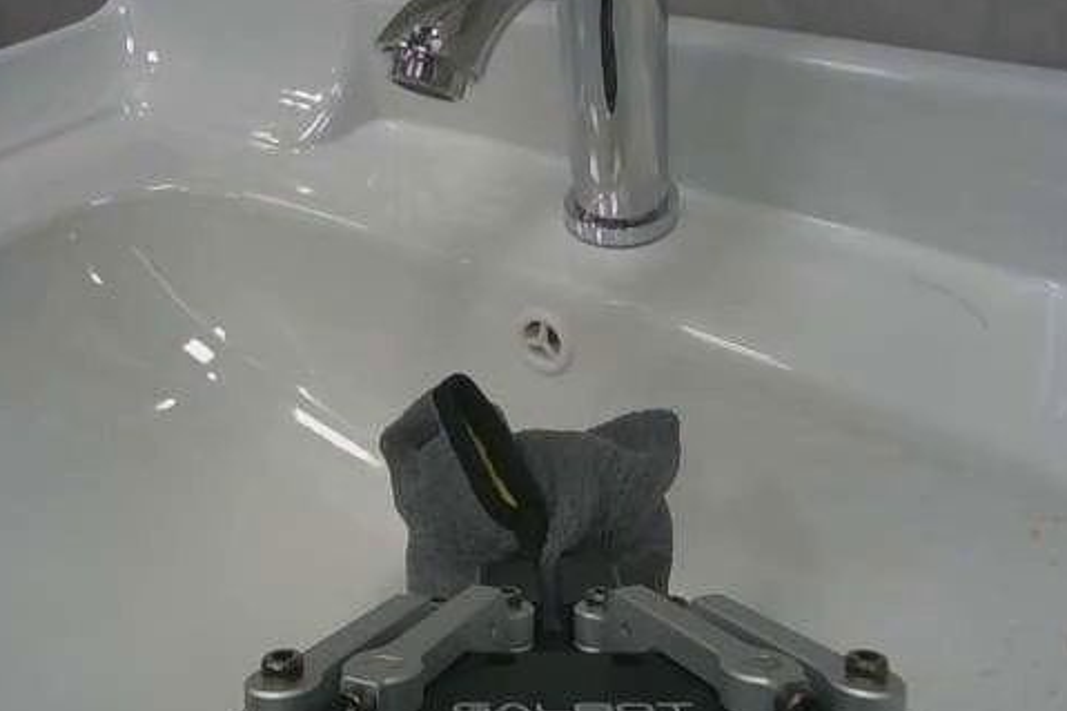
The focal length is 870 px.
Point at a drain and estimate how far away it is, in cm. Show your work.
Pixel: (546, 353)
Endpoints: (537, 307), (551, 373)
Span in the image = √((551 − 537)² + (373 − 307)²) = 67 px
Real span ≈ 2.9 cm
Distance = focal length × real span ÷ span in the image = 870 × 2.9 ÷ 67 = 37.7 cm
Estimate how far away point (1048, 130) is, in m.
0.304
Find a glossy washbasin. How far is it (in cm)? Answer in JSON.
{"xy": [136, 264], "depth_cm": 46.5}
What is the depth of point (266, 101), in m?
0.500
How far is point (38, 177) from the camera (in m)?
0.485
